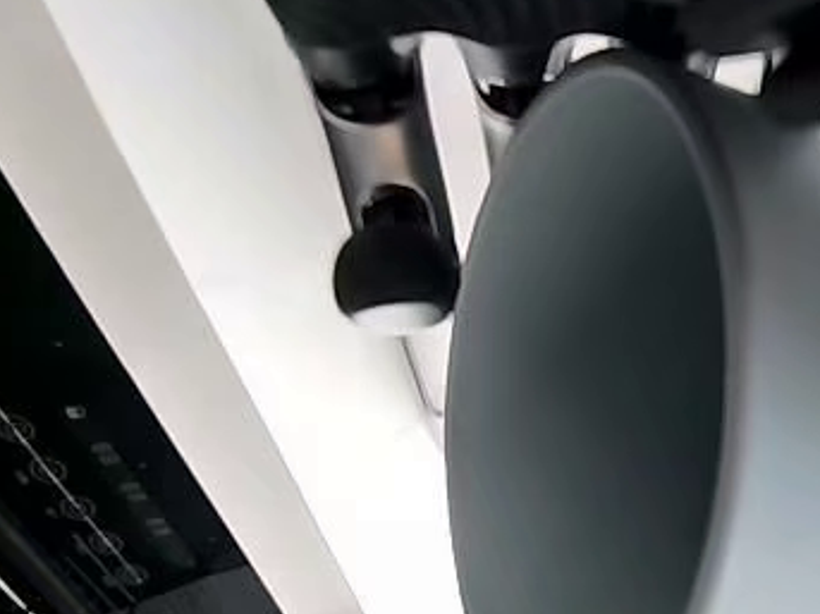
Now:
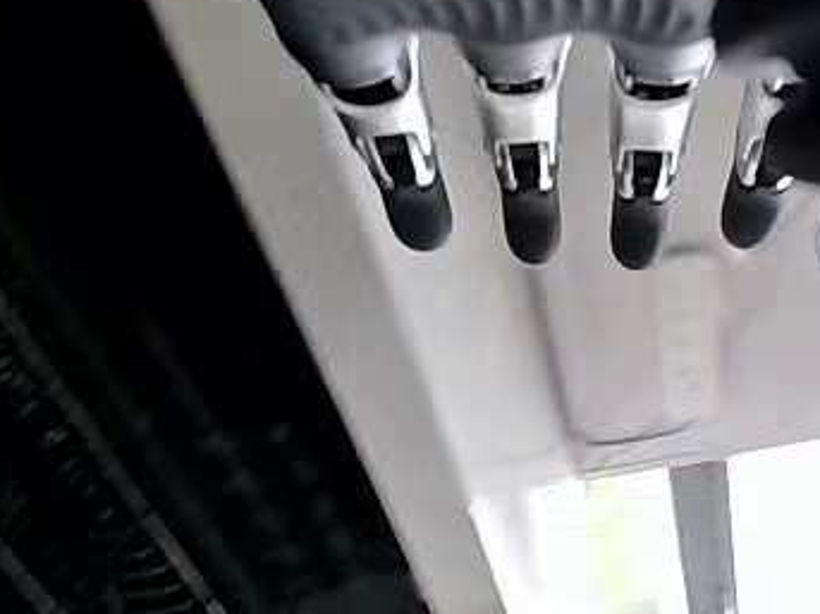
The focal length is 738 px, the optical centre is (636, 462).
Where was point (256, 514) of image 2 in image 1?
[65, 514]
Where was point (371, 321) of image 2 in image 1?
[159, 295]
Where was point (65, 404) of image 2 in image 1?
out of view
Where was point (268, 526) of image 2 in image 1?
[81, 525]
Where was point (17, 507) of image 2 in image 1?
out of view
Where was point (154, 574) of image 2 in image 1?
out of view
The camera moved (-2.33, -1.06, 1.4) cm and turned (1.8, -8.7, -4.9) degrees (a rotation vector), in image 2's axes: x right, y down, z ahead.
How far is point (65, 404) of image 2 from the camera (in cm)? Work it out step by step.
In image 1: out of view, so can't triangulate
Depth ≈ 32.7 cm
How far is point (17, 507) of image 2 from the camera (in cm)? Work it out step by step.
In image 1: out of view, so can't triangulate
Depth ≈ 35.8 cm
